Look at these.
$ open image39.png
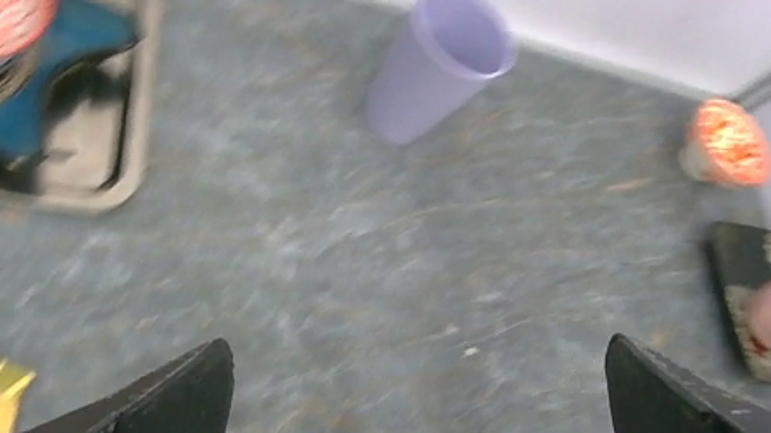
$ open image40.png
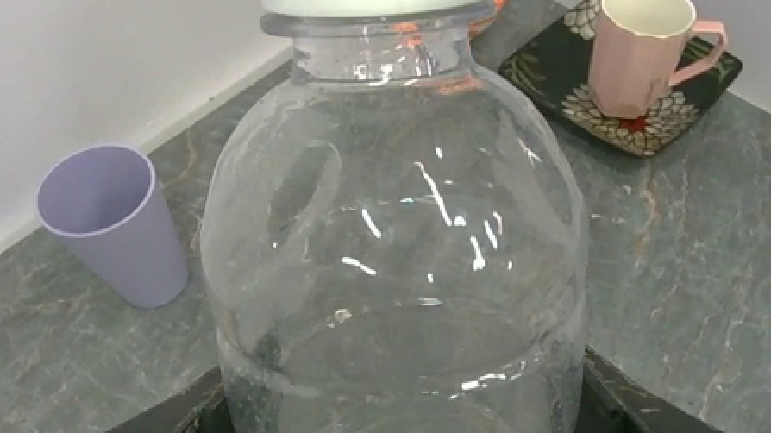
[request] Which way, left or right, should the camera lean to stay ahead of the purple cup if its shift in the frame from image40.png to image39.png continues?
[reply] Right.
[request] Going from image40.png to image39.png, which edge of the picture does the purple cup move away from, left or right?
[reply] Left.
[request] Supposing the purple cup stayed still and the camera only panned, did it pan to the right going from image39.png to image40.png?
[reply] Yes.
